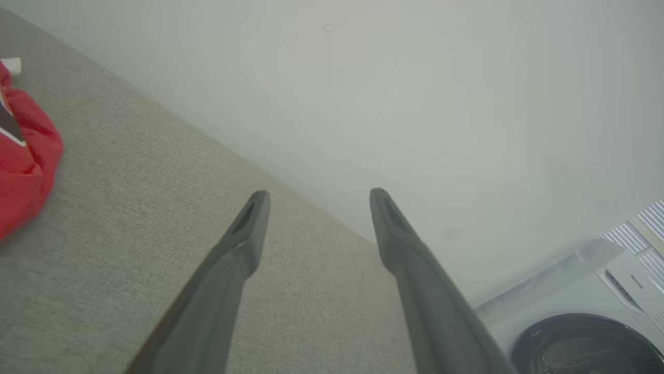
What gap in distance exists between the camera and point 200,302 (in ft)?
0.202

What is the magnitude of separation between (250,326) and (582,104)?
3.112 ft

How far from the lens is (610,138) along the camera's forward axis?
0.732m

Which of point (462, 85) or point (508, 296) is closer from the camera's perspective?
point (462, 85)

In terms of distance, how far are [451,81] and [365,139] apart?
0.799ft

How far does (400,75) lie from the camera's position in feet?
1.899

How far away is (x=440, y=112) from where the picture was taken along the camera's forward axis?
0.634m

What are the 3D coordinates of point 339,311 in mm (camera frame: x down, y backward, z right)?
(169, -318, 12)

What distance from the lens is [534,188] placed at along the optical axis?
0.795 meters

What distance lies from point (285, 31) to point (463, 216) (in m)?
0.746

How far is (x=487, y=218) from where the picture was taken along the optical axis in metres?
0.843

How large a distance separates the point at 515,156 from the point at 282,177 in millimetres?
672

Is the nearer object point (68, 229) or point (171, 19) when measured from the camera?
point (68, 229)

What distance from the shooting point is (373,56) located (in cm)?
55.1

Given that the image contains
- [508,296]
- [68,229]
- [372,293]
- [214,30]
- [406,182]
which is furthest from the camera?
[508,296]

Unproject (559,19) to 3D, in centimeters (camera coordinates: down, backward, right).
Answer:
(-36.7, -55.2, 53.4)

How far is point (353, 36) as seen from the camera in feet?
1.729
